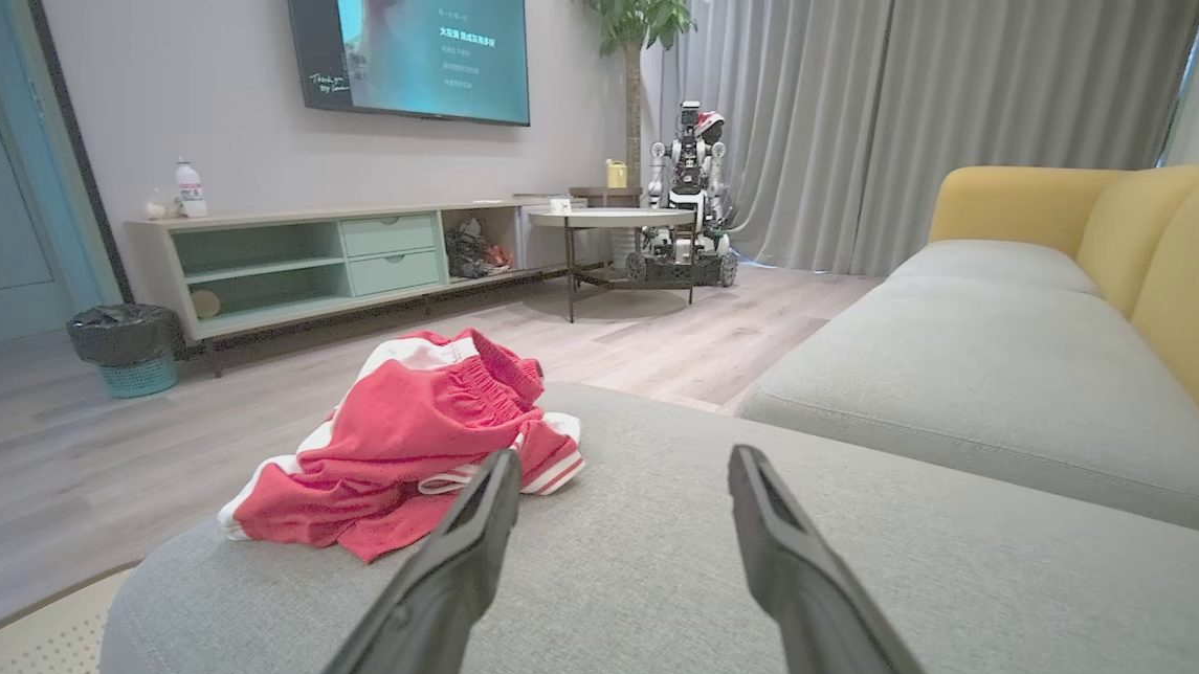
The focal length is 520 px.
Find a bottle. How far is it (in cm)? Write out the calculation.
Pixel: (189, 179)
Edge pixels: (184, 159), (196, 217)
Size in pixels = sqrt((196 - 184)^2 + (217 - 159)^2) = 59 px
Actual size ≈ 20.4 cm
Distance from the camera = focal length * actual size / size in pixels = 520 * 20.4 / 59 = 179.8 cm
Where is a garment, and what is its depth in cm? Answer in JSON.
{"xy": [435, 409], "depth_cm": 36.2}
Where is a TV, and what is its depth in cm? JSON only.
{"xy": [421, 59], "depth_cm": 231.4}
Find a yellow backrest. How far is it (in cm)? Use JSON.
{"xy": [1119, 263], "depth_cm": 143.3}
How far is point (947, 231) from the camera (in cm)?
248.9
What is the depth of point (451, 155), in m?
2.640
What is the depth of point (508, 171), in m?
2.950
